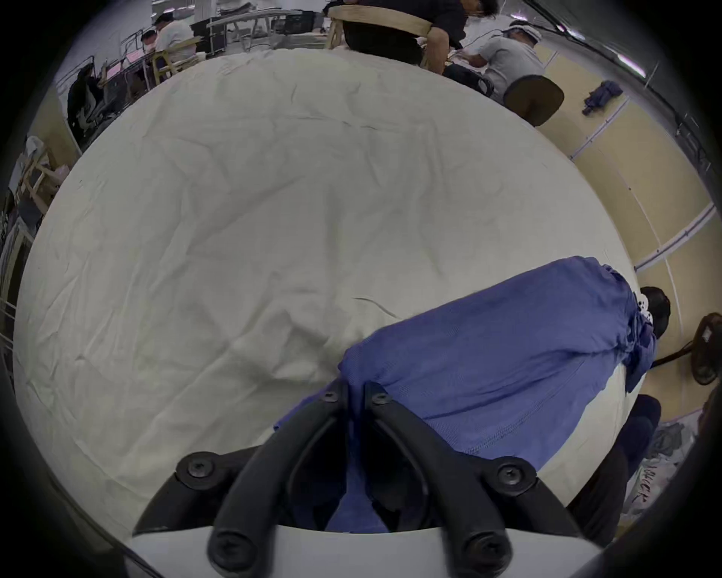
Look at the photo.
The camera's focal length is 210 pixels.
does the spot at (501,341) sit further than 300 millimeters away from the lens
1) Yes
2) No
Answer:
2)
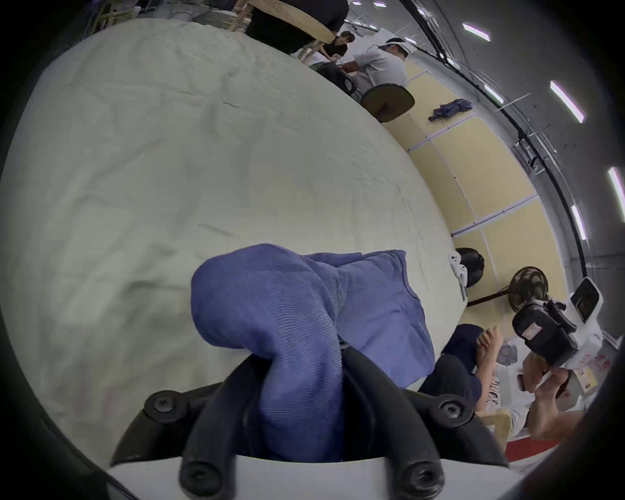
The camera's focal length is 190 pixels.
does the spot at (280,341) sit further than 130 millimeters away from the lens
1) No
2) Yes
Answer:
1)
